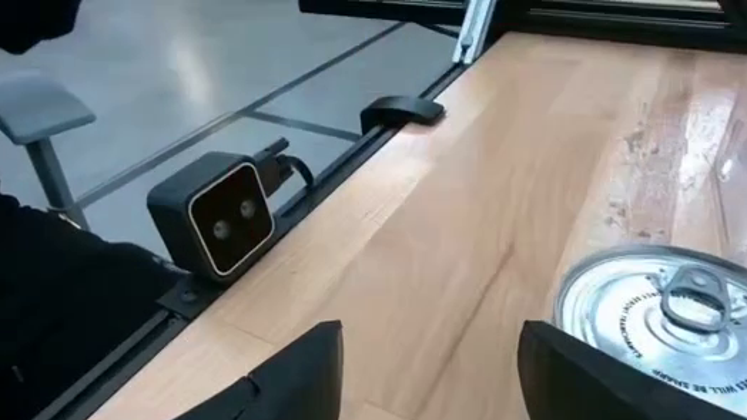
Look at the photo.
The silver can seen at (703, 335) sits 0.103 m from the gripper's fingertips.
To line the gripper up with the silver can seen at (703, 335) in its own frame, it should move 0.094 m right and 0.020 m down.
